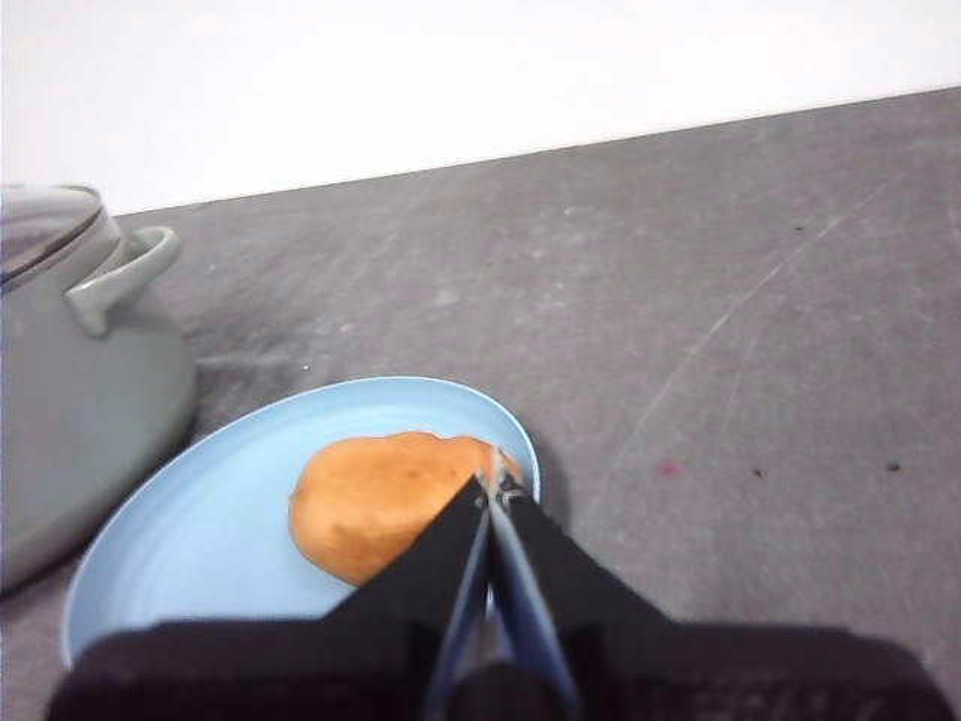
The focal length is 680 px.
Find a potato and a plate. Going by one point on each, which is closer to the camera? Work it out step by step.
Potato: pixel (376, 503), depth ~ 24.7 cm
Plate: pixel (195, 533), depth ~ 32.4 cm
Compare the depths: 24.7 < 32.4
Closer: potato
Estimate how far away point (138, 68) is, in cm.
78.4
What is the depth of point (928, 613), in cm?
22.5
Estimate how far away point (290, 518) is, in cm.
26.6
